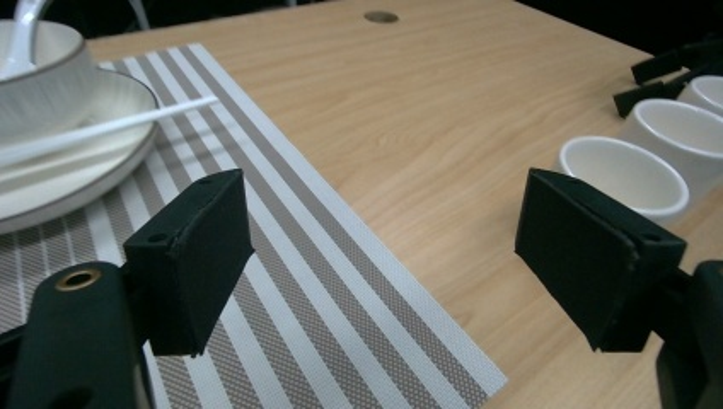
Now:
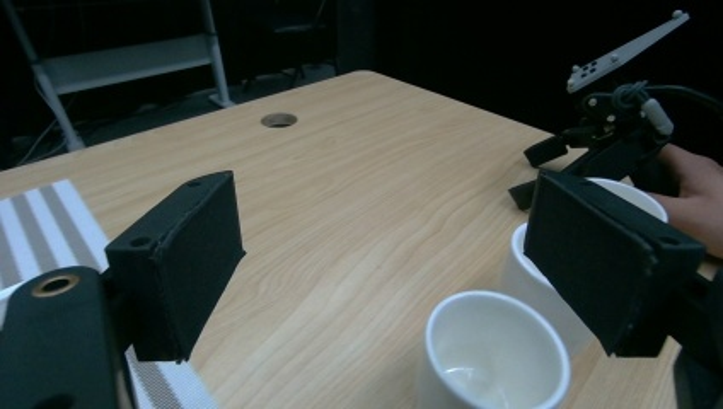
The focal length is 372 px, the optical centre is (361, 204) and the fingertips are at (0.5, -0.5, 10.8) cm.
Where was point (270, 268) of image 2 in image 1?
[387, 129]
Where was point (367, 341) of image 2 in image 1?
[477, 191]
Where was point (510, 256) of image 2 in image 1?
[632, 123]
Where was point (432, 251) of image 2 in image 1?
[534, 137]
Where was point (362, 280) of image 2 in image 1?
[470, 148]
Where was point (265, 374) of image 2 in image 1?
[391, 199]
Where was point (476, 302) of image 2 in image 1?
[599, 147]
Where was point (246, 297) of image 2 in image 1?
[369, 146]
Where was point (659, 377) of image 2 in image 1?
out of view
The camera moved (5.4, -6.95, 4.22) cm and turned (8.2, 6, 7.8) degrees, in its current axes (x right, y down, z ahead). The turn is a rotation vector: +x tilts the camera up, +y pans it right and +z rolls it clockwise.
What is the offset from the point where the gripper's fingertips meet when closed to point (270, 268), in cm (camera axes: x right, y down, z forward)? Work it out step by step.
In image 1: (387, 129)
Lens distortion: small
With the camera's turn undone = (387, 129) rotated by (-8.2, -6, -7.8) degrees = (341, 183)
Shift in y = 183 - 268 = -85 px
Pixels from centre = 183 - 204 = -21 px
Depth = (focal length * move down - pixels from centre * move ahead) / shift = (372 * (-6.95) - (-21) * 4.22) / (-85) = (-2585.4 - (-88.62)) / (-85) = -2496.78 / (-85) = 29.4 cm
Right of the camera = (x - centre x) * depth / focal length = (270 - 361) * 29.4 / 372 = -7.2 cm
Down from the camera = (y - centre y) * depth / focal length = (268 - 204) * 29.4 / 372 = 5.1 cm
Offset = (right, down, depth) - fingertips = (-7.2, 5.1, 29.4) - (0.5, -0.5, 10.8) = (-7.7, 5.6, 18.6) cm
Between the fingers? no
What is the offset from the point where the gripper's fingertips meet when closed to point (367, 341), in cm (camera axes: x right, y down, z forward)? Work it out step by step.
In image 1: (477, 191)
Lens distortion: small
With the camera's turn undone = (477, 191) rotated by (-8.2, -6, -7.8) degrees = (437, 231)
Shift in y = 231 - 341 = -110 px
Pixels from centre = 231 - 204 = 27 px
Depth = (focal length * move down - pixels from centre * move ahead) / shift = (372 * (-6.95) - 27 * 4.22) / (-110) = (-2585.4 - 113.94) / (-110) = -2699.34 / (-110) = 24.5 cm
Right of the camera = (x - centre x) * depth / focal length = (367 - 361) * 24.5 / 372 = 0.4 cm
Down from the camera = (y - centre y) * depth / focal length = (341 - 204) * 24.5 / 372 = 9.0 cm
Offset = (right, down, depth) - fingertips = (0.4, 9.0, 24.5) - (0.5, -0.5, 10.8) = (-0.1, 9.5, 13.7) cm
Between the fingers? no
